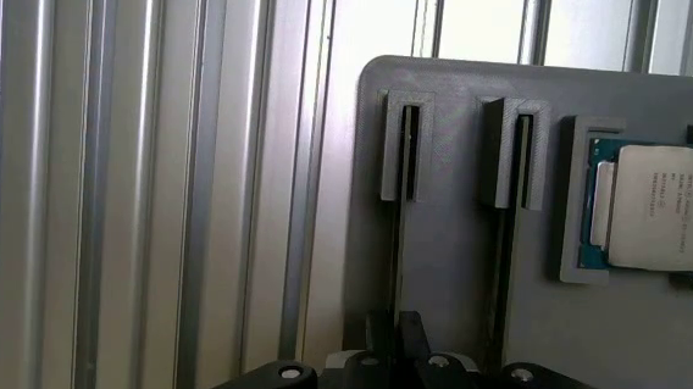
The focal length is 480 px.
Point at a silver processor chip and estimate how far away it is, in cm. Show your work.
Location: (667, 195)
Edges: (660, 270), (674, 146)
Apparent span = sqrt((674 - 660)^2 + (270 - 146)^2) = 125 px
Real span: about 4.2 cm
Distance = focal length * real span / apparent span = 480 * 4.2 / 125 = 16.1 cm
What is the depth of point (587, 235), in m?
0.16
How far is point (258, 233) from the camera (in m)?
0.18
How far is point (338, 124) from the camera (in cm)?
17.8
